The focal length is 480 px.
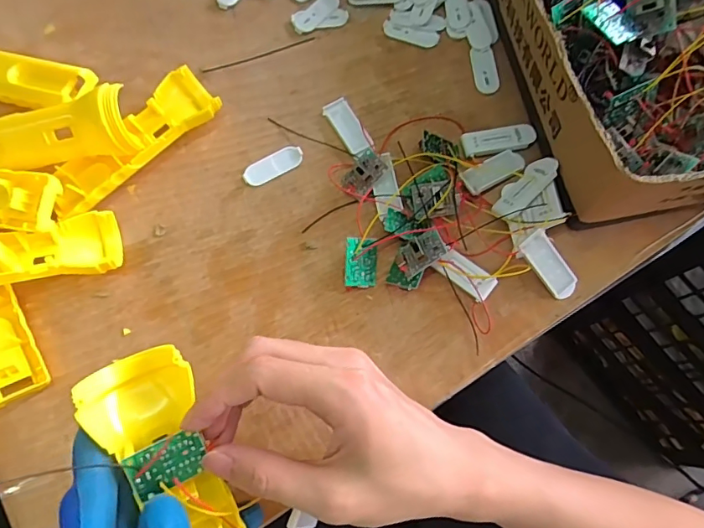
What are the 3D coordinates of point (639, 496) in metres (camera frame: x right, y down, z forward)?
(0.194, 0.157, 0.323)

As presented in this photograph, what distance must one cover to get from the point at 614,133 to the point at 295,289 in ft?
0.843

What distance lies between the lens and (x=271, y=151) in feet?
1.297

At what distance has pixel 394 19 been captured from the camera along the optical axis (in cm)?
42.6

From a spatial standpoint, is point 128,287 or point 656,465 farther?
point 656,465

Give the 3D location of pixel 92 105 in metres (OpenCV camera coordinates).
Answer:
(-0.185, -0.113, 0.347)

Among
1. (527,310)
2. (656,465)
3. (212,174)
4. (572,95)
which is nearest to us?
(572,95)

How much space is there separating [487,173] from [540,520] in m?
0.240

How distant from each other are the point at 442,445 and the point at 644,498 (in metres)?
0.177

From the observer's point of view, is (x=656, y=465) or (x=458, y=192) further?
(x=656, y=465)

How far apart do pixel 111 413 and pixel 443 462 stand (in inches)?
6.58

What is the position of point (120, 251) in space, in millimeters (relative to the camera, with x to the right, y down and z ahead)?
(-178, -9, 374)

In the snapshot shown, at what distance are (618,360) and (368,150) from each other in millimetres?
809

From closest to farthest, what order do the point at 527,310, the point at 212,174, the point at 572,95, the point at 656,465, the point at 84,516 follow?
1. the point at 84,516
2. the point at 572,95
3. the point at 527,310
4. the point at 212,174
5. the point at 656,465

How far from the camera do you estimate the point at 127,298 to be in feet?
1.193

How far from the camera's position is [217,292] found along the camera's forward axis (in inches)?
14.29

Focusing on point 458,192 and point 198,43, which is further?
point 198,43

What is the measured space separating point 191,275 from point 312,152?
13.6cm

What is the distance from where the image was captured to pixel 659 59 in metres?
0.359

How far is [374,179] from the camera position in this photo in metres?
0.373

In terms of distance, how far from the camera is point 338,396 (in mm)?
222

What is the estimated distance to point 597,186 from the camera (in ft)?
1.023

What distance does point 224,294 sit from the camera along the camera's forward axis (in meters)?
0.362
